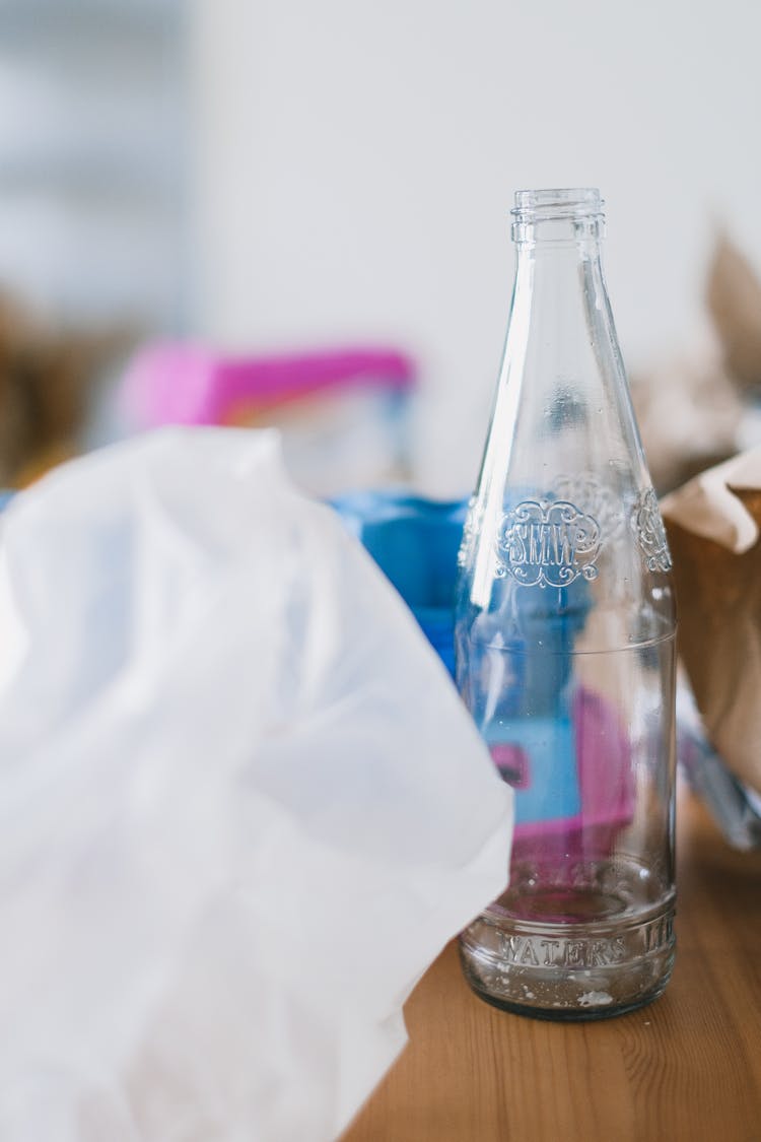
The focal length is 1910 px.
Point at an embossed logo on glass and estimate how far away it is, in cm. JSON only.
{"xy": [548, 544], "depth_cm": 56.1}
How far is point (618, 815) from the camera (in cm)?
57.6
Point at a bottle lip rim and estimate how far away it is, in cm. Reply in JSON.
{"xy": [558, 202], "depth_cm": 54.5}
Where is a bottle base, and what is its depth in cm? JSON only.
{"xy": [569, 965], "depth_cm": 55.4}
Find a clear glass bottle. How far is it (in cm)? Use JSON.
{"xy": [569, 647], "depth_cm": 56.6}
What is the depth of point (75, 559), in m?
0.468
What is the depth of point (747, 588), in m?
0.623
